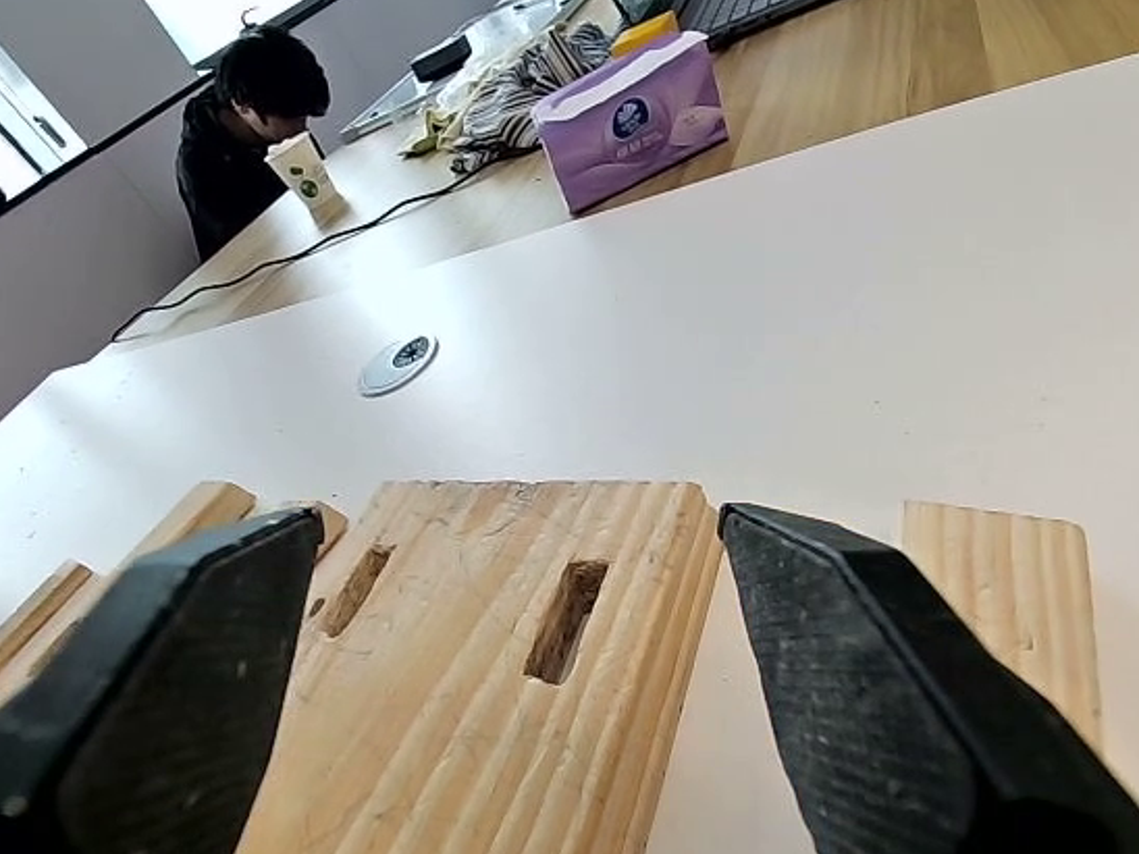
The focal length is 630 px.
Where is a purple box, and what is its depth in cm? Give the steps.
Pixel: (645, 111)
Opposite edges: (607, 62), (659, 171)
Size in pixels = √((659 − 607)² + (171 − 62)²) = 121 px
Actual size ≈ 8.1 cm
Depth = focal length × actual size ÷ size in pixels = 630 × 8.1 ÷ 121 = 42.2 cm
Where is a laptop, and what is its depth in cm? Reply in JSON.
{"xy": [728, 15], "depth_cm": 57.1}
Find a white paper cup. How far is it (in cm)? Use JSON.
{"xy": [294, 161], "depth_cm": 91.3}
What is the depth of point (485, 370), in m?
0.338
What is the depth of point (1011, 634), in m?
0.122
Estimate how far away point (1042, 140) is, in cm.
24.6
